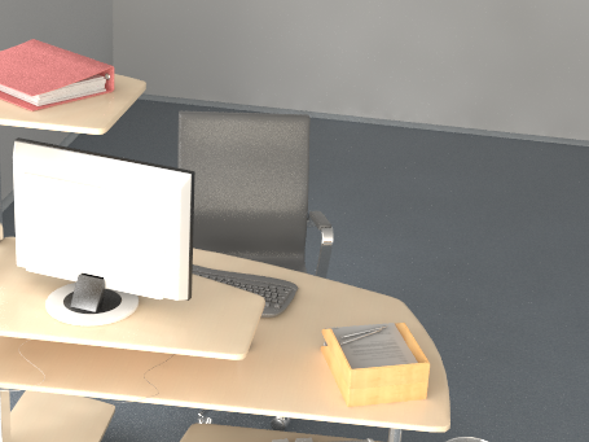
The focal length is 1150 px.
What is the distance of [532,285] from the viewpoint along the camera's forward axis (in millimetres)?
5474

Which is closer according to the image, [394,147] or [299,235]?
[299,235]

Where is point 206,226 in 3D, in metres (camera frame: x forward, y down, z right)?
(4.36, 0.02, -0.32)

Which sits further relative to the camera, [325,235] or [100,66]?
[325,235]

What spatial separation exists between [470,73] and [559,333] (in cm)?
270

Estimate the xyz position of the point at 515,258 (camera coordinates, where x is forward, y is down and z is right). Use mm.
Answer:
(5744, 192, 1118)

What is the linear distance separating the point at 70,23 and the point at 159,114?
3.10 feet

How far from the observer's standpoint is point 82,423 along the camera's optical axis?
407 cm

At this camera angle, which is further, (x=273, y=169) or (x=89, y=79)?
(x=273, y=169)

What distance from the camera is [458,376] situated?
469 cm

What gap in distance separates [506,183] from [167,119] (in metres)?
2.19

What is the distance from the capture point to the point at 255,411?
3.11 m

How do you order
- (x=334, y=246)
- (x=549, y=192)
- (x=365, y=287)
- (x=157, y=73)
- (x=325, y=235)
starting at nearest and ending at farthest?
1. (x=325, y=235)
2. (x=365, y=287)
3. (x=334, y=246)
4. (x=549, y=192)
5. (x=157, y=73)

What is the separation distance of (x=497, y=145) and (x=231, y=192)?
3339 mm

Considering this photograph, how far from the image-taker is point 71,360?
10.8 feet

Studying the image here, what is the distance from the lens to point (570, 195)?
6571mm

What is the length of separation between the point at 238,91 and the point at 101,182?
4.54 meters

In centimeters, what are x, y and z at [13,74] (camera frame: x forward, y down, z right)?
(306, -38, -72)

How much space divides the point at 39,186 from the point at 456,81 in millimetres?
4585

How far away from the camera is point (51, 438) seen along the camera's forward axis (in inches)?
157

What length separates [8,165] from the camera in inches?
238

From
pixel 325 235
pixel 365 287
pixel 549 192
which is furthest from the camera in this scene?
pixel 549 192

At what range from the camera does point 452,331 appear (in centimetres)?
503
